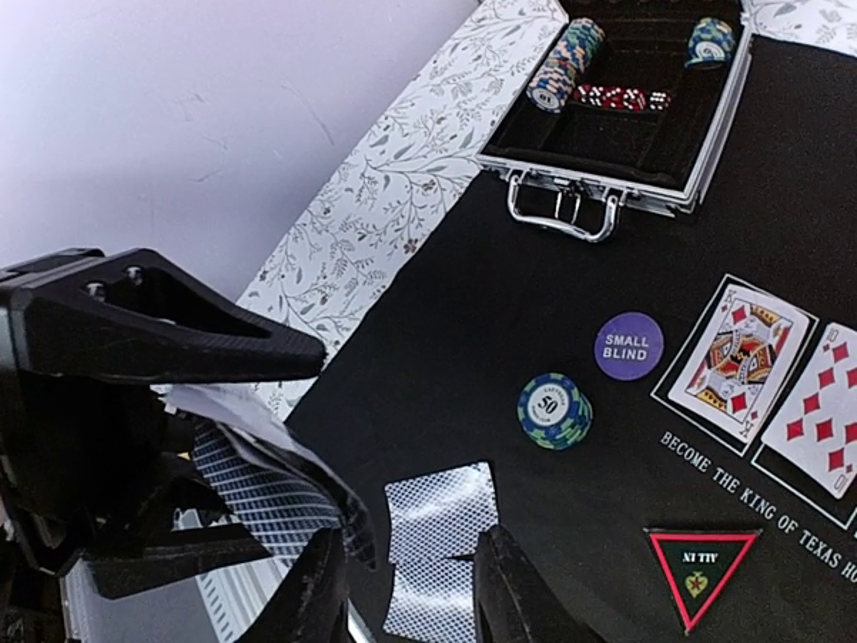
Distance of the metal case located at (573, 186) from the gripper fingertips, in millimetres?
approx 318 millimetres
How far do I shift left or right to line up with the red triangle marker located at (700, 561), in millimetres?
Maybe 157 millimetres right.
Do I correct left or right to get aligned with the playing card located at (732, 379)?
Right, judging by the image.
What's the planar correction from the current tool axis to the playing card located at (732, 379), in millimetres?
The gripper should go 190 millimetres right and 56 millimetres down.
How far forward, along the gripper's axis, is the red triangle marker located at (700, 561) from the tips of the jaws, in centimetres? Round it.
About 6 centimetres along the axis.
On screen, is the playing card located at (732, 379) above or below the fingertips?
The playing card located at (732, 379) appears above the fingertips in the frame.
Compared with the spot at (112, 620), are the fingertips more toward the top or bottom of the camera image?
The fingertips are nearer the top of the camera image than the spot at (112, 620).
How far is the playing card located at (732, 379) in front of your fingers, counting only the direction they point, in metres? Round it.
Around 0.13 metres to go.
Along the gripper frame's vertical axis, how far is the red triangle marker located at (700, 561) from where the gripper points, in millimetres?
You'd move 124 millimetres down.
